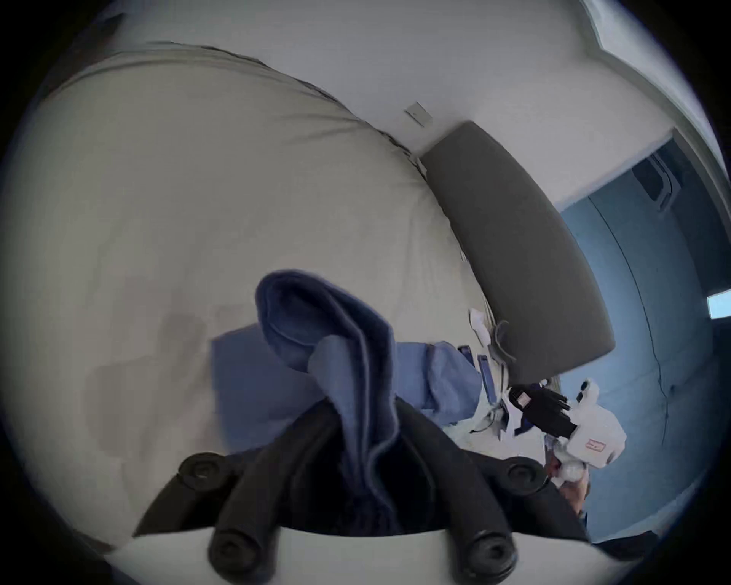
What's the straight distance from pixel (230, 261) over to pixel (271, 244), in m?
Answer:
0.068 meters
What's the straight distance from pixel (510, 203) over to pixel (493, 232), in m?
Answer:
0.171 meters
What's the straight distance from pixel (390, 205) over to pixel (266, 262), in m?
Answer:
0.454 meters
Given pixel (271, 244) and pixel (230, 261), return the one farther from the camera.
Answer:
pixel (271, 244)
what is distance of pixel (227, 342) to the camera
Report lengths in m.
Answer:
0.188 meters
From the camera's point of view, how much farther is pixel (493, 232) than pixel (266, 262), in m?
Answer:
0.606 meters
